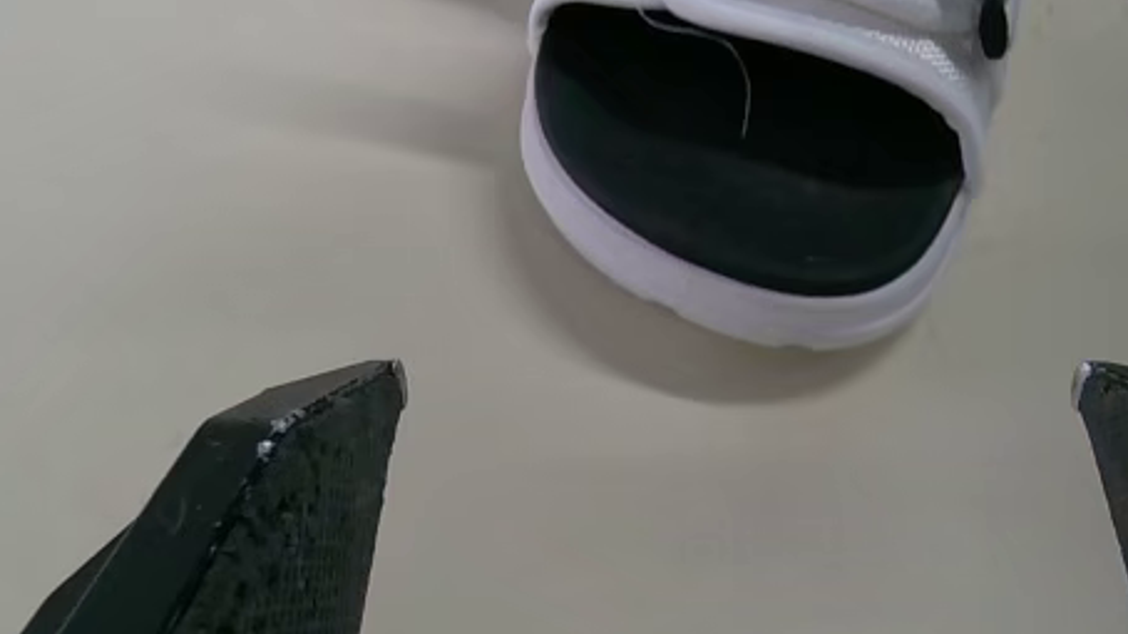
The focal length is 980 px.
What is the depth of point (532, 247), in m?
0.19
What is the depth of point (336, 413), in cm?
8.1
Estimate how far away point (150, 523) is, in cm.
6.5
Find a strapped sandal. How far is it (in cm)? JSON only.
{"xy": [781, 18], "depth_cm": 16.2}
